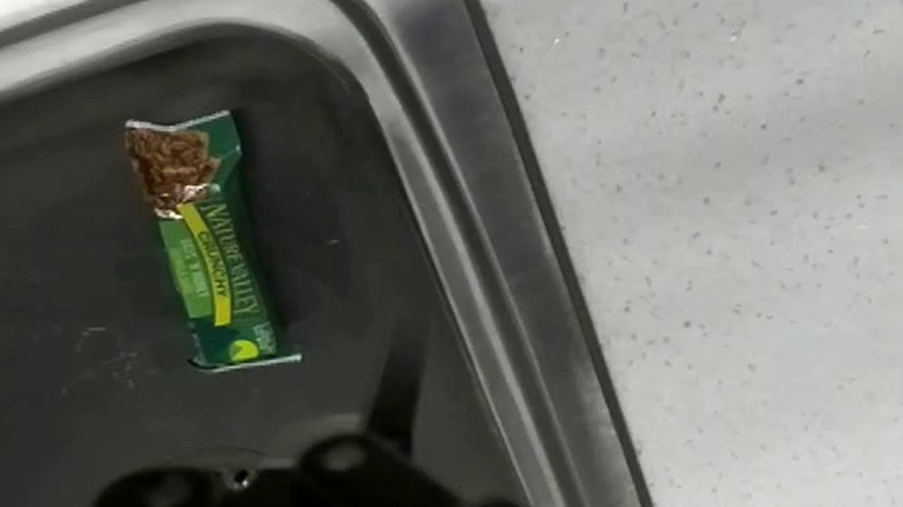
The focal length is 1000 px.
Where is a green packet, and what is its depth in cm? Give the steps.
Pixel: (184, 156)
Edges: (178, 125), (244, 365)
Apparent size = √((244 − 178)² + (365 − 125)²) = 249 px
Real size ≈ 13.0 cm
Depth = focal length × real size / apparent size = 1000 × 13.0 / 249 = 52.2 cm
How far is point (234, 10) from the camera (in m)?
0.341
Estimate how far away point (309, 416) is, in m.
0.555
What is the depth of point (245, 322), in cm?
51.3
